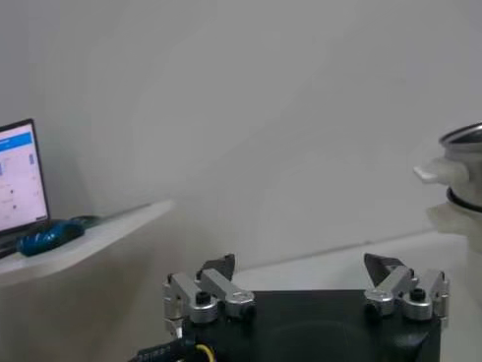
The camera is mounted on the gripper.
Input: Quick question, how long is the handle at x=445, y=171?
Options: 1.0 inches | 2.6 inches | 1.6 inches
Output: 2.6 inches
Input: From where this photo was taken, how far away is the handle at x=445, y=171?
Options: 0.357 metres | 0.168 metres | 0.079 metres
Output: 0.357 metres
